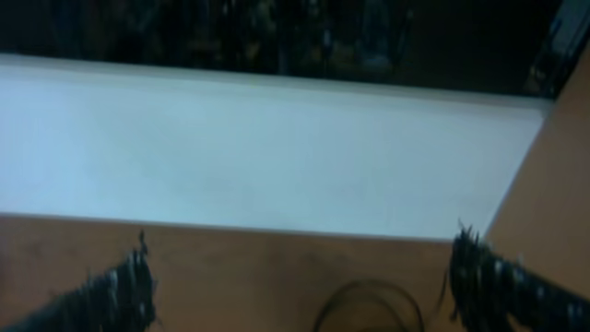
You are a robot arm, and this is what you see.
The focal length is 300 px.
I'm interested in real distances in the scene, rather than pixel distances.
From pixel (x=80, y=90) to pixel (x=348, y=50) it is 52.7 cm.
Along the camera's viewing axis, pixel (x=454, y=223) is 76.6 cm out.
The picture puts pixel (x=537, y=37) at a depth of 54.6 cm.
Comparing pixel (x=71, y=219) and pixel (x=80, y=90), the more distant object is pixel (x=71, y=219).
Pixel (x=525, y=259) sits 65.3 cm from the camera.
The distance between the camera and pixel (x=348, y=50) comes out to 55.8 cm.
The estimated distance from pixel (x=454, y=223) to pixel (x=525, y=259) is 16.1 cm.
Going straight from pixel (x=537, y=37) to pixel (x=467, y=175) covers 30.1 cm.
